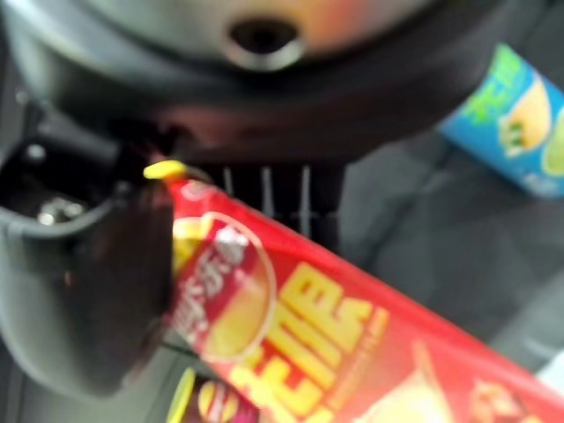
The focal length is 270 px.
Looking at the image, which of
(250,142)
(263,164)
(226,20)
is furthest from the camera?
(263,164)

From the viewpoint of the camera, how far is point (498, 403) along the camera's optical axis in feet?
0.216

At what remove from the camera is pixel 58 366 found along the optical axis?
63mm

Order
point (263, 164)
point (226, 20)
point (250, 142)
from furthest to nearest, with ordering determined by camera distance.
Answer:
point (263, 164), point (250, 142), point (226, 20)

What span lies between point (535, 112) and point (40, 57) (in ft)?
0.798

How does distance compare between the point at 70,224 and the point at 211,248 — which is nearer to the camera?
the point at 70,224

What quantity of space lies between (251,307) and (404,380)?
0.044 metres

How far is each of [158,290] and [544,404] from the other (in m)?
0.105

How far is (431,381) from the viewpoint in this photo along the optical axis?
6.7 centimetres

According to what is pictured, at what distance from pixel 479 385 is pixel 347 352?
0.109 feet

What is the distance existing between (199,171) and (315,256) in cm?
5.4

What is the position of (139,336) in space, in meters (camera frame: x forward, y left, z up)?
(0.073, 0.039, -0.032)

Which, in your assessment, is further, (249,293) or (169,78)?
(249,293)

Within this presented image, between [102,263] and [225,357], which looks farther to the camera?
[225,357]

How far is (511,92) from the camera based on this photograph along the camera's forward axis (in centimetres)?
16.7

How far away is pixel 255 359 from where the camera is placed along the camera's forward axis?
0.075 m

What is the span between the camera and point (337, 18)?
1.59 inches

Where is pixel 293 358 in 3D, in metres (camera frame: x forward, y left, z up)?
(0.073, -0.003, -0.038)

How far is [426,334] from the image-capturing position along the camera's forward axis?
69 mm

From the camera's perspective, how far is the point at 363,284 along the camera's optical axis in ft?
0.251

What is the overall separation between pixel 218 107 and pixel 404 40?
0.034 metres

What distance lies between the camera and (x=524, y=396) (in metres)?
0.067

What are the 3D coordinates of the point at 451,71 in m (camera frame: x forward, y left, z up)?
(0.051, -0.032, 0.028)
